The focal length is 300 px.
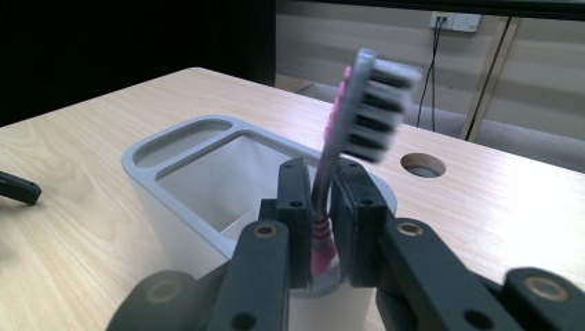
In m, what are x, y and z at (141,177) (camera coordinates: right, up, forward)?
(-0.078, -0.006, 0.156)

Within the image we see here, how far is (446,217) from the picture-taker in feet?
0.908

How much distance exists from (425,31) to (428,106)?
0.342 m

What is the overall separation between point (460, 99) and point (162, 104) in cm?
126.4

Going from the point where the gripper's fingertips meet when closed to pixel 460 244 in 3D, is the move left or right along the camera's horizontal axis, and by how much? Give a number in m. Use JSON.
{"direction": "right", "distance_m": 0.133}

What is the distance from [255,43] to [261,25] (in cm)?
9.4

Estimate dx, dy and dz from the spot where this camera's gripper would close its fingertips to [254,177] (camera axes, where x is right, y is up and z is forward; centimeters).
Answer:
(-3.6, -0.2, 10.7)

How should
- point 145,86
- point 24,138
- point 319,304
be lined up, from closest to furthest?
point 319,304, point 24,138, point 145,86

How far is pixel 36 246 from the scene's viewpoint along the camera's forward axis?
0.879 feet

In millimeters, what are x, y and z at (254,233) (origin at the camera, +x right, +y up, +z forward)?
(-9, -16, 69)

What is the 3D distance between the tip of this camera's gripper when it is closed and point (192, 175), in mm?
99

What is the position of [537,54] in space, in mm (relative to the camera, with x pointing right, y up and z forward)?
(888, 400, 1077)

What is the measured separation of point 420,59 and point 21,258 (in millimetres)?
1455

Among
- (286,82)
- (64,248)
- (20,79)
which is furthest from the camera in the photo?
(286,82)

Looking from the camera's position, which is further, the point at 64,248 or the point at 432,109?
the point at 432,109

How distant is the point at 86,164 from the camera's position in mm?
374

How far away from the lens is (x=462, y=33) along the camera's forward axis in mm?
1181

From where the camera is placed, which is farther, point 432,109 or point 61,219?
point 432,109

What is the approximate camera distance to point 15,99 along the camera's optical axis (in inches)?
38.80

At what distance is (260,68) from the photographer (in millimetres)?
1456

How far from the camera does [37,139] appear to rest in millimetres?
434

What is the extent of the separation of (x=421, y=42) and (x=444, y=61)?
0.130 meters

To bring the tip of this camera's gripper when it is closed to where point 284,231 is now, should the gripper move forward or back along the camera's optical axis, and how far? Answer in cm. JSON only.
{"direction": "back", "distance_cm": 4.2}

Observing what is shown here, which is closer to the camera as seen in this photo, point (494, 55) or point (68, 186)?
point (68, 186)

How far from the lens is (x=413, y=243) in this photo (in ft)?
0.210

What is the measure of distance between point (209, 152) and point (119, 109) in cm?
41.8

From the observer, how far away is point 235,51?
1.511 metres
